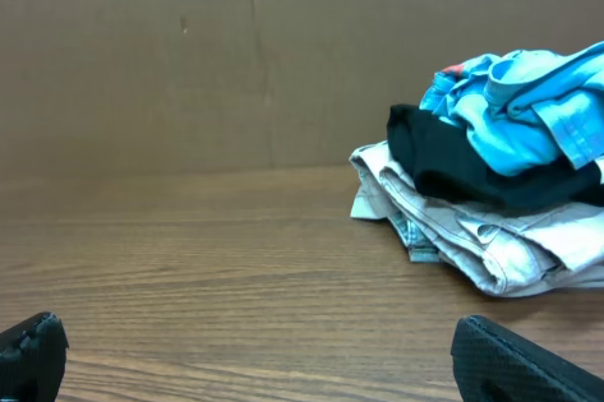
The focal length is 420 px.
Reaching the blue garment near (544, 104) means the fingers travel 0.207 meters to the right, 0.001 meters up and 0.226 meters forward.
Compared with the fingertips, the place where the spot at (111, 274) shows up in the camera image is higher.
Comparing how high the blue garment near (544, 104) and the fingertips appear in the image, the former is higher.
